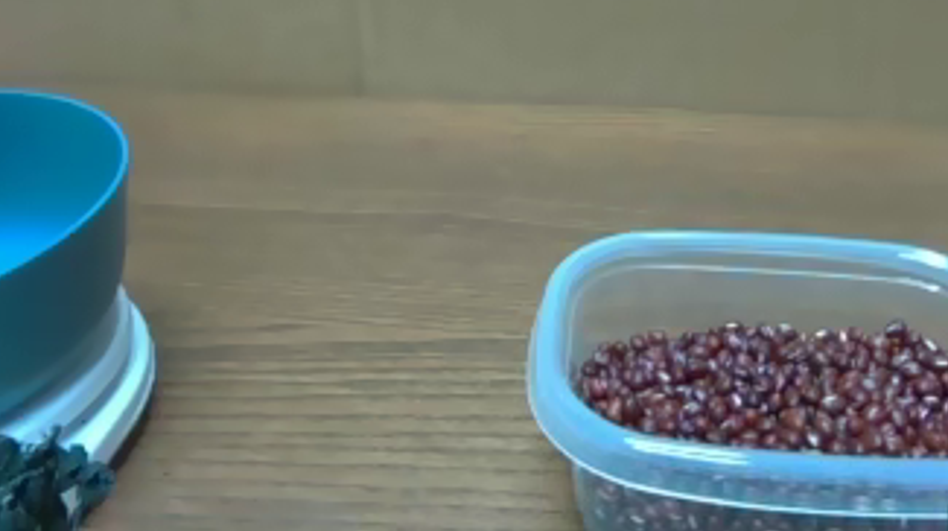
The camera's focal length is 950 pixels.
If you stood beside the camera facing the same way as the lens, which side is the beans at x=789, y=377 on, left or right? Right
If a printed copy of the photo were rotated by 180 degrees twice, where would the scale at x=68, y=412 be, left or right? Left
